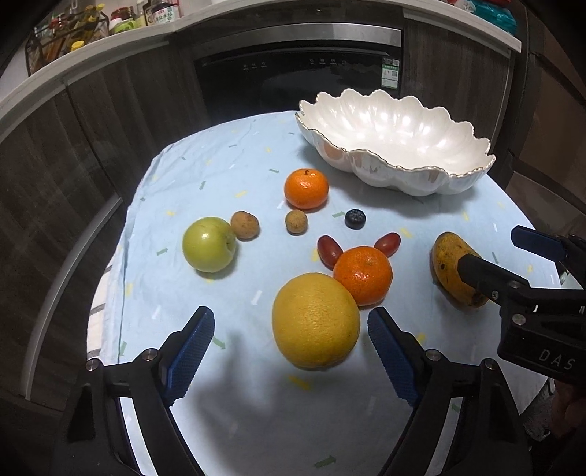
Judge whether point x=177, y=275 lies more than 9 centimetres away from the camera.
Yes

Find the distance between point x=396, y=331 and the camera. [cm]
8.6 centimetres

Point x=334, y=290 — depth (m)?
0.124 metres

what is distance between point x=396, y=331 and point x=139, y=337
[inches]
7.8 inches

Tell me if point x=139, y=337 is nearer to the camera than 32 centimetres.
Yes

